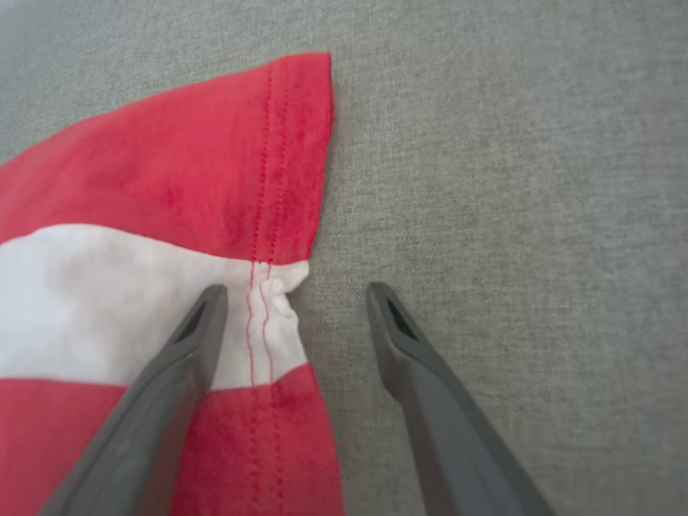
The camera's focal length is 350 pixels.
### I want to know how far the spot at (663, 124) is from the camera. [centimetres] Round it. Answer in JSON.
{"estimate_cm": 9}

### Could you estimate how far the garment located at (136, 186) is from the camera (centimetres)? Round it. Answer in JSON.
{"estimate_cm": 11}

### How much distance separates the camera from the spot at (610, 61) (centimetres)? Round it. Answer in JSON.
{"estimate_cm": 10}

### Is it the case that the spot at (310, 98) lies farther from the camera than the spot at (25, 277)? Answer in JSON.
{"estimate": true}

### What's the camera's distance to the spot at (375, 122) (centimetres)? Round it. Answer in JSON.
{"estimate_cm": 11}

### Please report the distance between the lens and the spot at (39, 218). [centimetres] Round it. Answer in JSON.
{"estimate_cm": 9}

